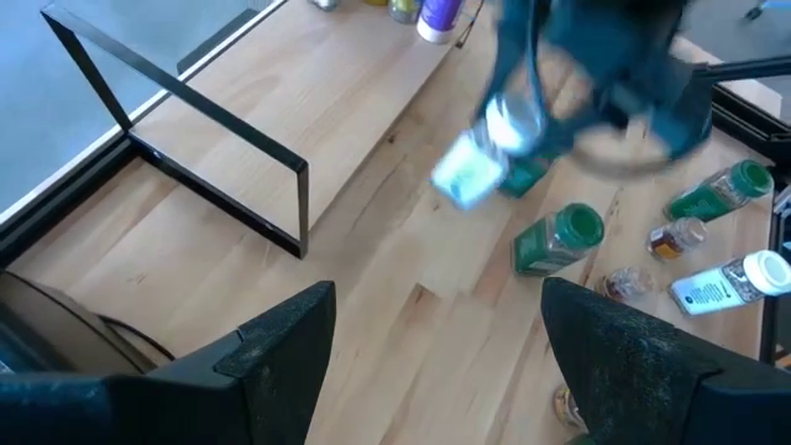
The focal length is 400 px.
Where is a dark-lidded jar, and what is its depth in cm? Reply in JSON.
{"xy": [559, 240], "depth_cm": 37.8}
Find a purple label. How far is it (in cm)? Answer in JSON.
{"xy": [438, 19], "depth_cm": 48.3}
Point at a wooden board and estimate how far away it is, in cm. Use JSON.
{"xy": [319, 78], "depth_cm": 44.9}
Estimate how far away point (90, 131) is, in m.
1.23
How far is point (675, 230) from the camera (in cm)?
48.5
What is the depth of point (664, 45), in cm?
18.7
